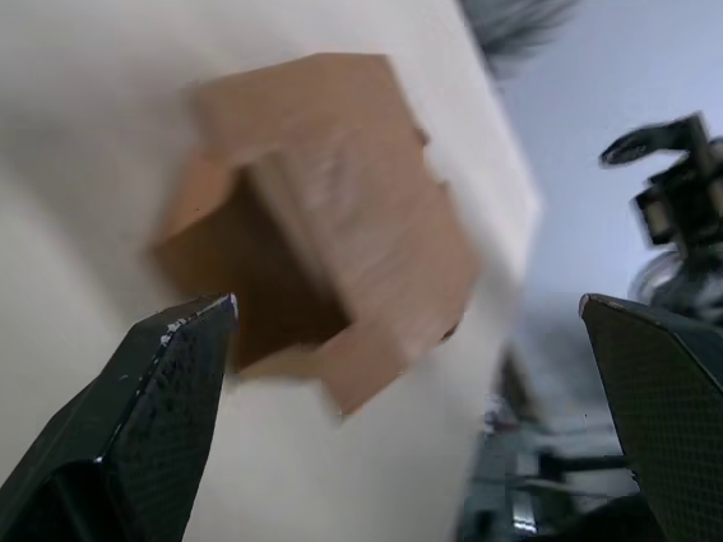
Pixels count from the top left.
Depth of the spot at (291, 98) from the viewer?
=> 15.0 cm.
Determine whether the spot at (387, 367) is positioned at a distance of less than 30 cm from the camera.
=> Yes.
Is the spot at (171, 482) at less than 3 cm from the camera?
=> No.
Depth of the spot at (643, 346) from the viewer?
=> 8.0 cm.
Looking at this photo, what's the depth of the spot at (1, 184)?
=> 11.4 cm.
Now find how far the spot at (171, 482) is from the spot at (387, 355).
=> 8.5 cm.
